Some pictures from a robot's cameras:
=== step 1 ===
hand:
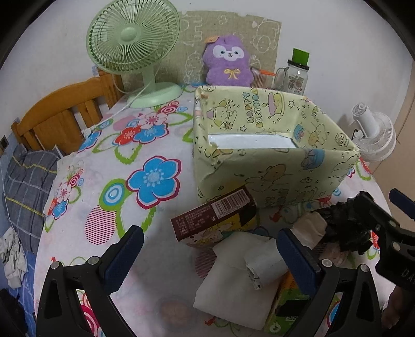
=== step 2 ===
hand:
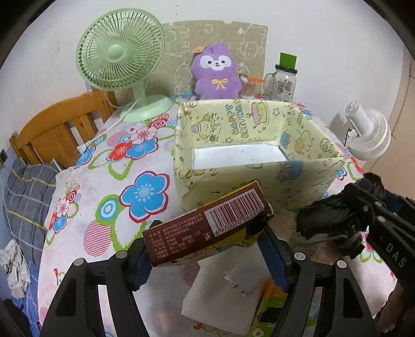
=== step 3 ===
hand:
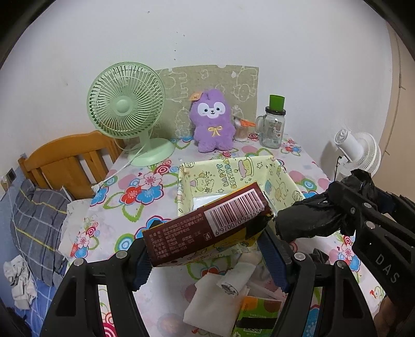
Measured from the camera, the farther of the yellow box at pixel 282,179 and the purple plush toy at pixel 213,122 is the purple plush toy.
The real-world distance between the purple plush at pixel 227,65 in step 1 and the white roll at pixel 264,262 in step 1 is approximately 45 centimetres.
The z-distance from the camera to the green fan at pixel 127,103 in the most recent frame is 31 centimetres.
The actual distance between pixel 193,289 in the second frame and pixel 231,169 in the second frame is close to 12 centimetres.
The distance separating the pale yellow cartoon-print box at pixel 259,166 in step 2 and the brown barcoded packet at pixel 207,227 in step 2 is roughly 7 centimetres.
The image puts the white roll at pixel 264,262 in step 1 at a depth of 11 centimetres.
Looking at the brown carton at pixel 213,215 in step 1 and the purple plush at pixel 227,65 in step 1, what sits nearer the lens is the brown carton.
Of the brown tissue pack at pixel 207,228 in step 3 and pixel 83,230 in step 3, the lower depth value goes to the brown tissue pack at pixel 207,228 in step 3.
